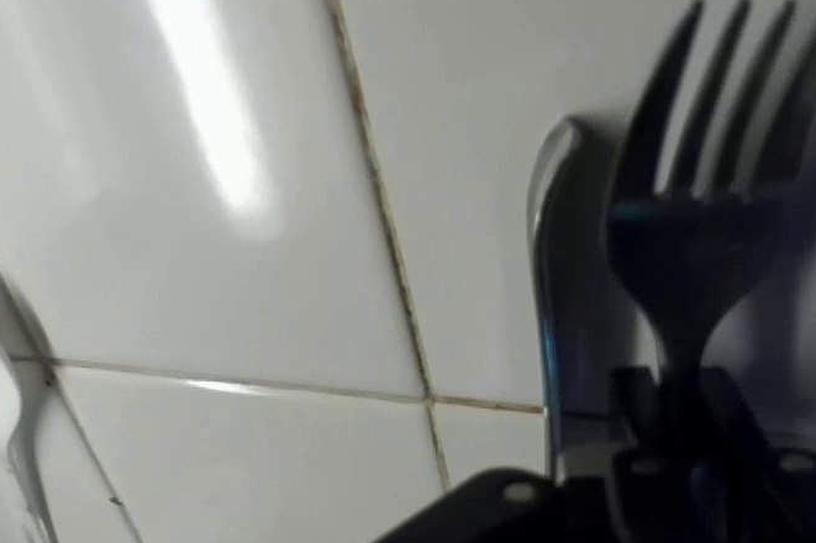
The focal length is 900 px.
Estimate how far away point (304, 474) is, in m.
0.230
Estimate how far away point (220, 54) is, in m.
0.164
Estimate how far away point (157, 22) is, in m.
0.164
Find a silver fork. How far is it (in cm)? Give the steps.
Location: (689, 237)
Endpoints: (614, 168), (782, 217)
Size in pixels = √((782 − 614)² + (217 − 168)²) = 175 px
Actual size ≈ 2.7 cm
Distance = focal length × actual size / size in pixels = 900 × 2.7 / 175 = 13.9 cm
